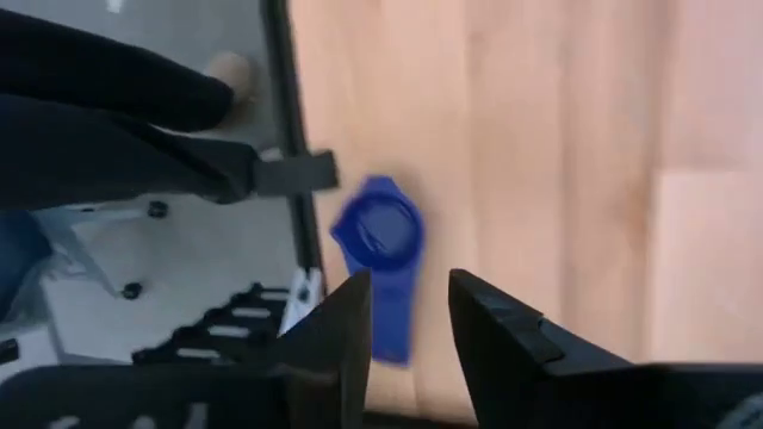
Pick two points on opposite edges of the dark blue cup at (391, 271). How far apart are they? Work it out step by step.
Real span ≈ 9.8 cm
Endpoints: (361, 185), (412, 329)
Apparent span = √((412 - 361)² + (329 - 185)²) = 153 px
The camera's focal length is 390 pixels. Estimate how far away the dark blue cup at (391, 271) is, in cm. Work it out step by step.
Distance from the camera = focal length · real span / apparent span = 390 · 9.8 / 153 = 25.0 cm
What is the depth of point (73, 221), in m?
1.37
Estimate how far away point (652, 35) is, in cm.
18.3
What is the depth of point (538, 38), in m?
0.20
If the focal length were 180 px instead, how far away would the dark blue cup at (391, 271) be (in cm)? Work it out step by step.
Distance from the camera = focal length · real span / apparent span = 180 · 9.8 / 153 = 11.5 cm
